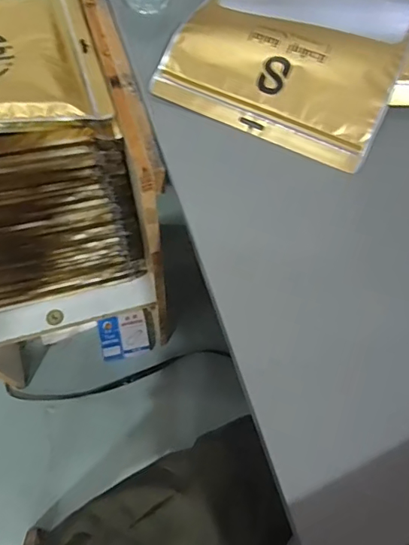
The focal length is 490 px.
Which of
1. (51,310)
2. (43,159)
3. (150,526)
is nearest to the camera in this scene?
(150,526)

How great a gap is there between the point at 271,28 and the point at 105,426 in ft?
2.812

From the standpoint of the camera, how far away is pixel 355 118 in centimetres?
51.5

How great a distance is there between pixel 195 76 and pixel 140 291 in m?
0.420

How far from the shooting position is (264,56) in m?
0.531

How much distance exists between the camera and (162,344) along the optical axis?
112.9cm

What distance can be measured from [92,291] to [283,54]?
50.4 centimetres

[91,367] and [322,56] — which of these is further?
[91,367]

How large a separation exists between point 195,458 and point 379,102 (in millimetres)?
438

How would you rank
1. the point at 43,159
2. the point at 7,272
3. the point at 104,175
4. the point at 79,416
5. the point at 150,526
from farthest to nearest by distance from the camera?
1. the point at 79,416
2. the point at 7,272
3. the point at 104,175
4. the point at 43,159
5. the point at 150,526

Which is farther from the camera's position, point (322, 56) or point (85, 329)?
point (85, 329)

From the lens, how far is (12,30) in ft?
1.847

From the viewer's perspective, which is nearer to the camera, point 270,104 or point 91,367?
point 270,104

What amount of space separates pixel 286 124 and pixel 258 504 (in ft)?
1.392

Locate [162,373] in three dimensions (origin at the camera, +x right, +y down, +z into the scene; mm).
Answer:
(-96, 227, 1104)

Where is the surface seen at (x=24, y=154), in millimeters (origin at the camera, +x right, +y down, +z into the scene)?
(-201, -132, 533)

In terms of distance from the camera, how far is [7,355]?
1107 millimetres

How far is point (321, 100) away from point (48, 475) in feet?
2.968

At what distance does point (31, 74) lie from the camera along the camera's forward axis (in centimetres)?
53.0

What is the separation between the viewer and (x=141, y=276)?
0.856 metres

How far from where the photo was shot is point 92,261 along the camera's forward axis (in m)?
0.768

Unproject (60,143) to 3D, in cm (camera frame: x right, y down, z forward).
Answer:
(-16.0, -14.3, 53.1)

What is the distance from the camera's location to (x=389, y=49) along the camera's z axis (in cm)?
52.2
